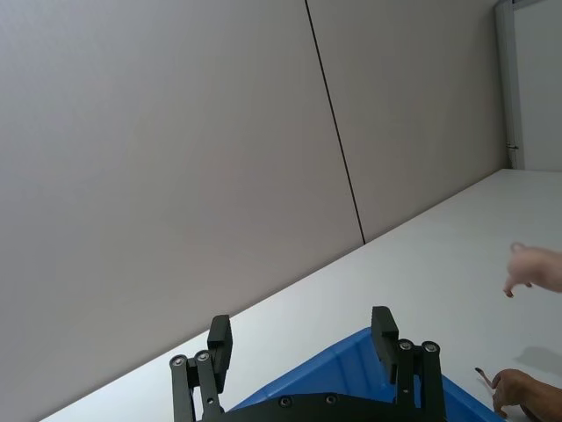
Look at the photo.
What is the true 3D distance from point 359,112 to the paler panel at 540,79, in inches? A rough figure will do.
Close to 15 in.

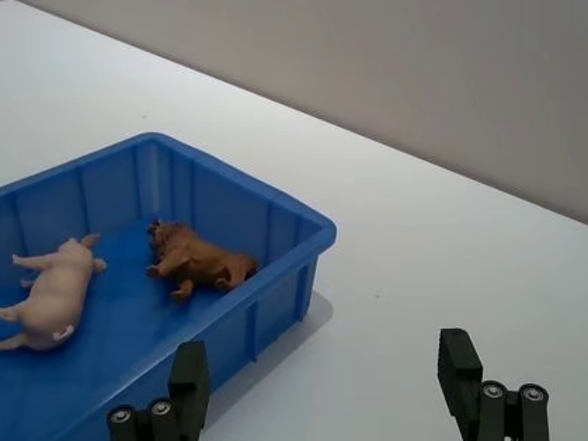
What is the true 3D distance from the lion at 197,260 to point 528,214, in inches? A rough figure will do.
Close to 12 in.

